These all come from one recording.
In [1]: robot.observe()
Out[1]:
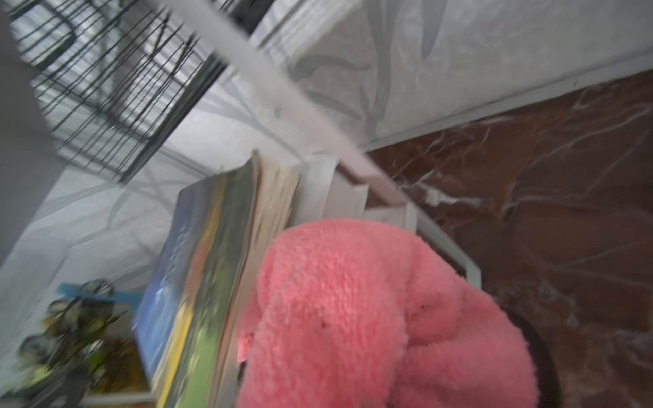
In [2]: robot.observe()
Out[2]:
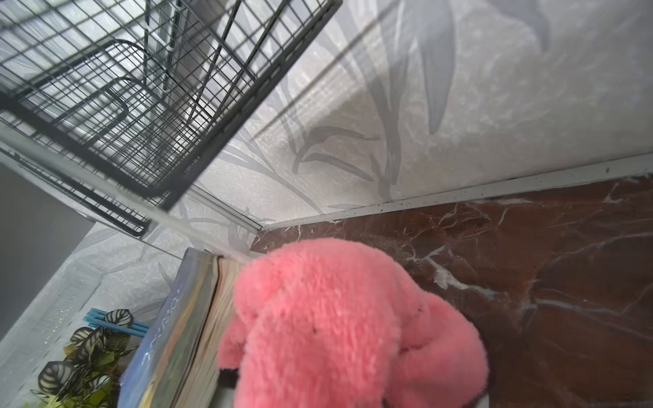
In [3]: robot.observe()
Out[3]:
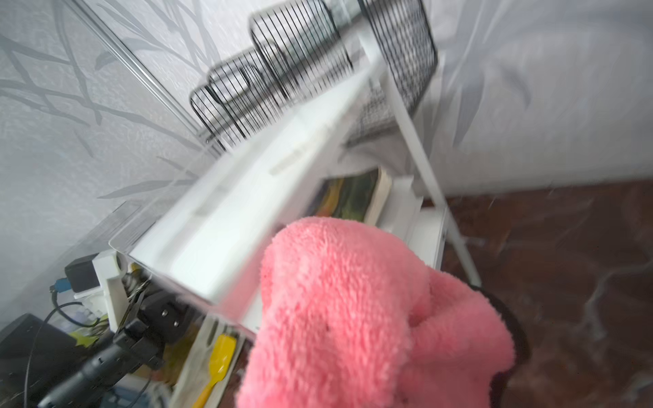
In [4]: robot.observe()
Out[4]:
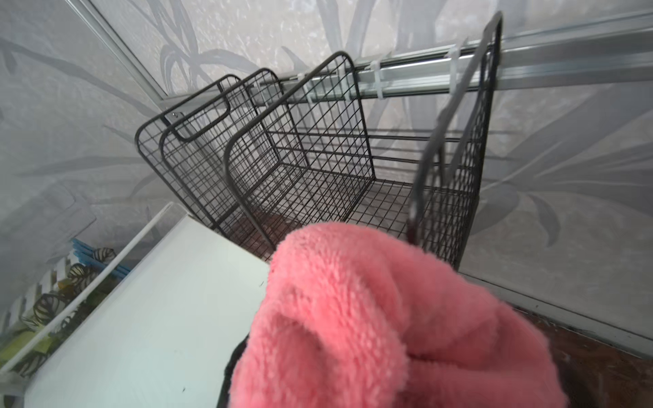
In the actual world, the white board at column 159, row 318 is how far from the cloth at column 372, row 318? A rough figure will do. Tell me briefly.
About 22 centimetres apart.
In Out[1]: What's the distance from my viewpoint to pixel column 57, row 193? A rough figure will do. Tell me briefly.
Roughly 57 centimetres from the viewpoint.
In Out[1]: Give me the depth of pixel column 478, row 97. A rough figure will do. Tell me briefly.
It's 32 centimetres away.
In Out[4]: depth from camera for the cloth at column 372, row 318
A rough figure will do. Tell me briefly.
Roughly 6 centimetres.
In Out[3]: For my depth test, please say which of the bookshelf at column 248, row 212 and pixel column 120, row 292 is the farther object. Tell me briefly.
pixel column 120, row 292
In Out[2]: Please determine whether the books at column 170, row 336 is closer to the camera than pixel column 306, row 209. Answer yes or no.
yes
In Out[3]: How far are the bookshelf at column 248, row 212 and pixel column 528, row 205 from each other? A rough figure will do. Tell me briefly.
It's about 47 centimetres.
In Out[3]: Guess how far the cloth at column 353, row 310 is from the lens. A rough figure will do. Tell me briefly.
Estimated at 6 centimetres.
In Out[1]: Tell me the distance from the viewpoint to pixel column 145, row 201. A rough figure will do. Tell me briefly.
The camera is 68 centimetres from pixel column 145, row 201.
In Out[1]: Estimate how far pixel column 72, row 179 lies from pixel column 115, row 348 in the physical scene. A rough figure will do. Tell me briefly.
Just about 41 centimetres.
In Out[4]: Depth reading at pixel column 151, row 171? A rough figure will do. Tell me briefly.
It's roughly 68 centimetres from the lens.
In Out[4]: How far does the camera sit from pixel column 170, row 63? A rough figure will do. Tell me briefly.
About 51 centimetres.
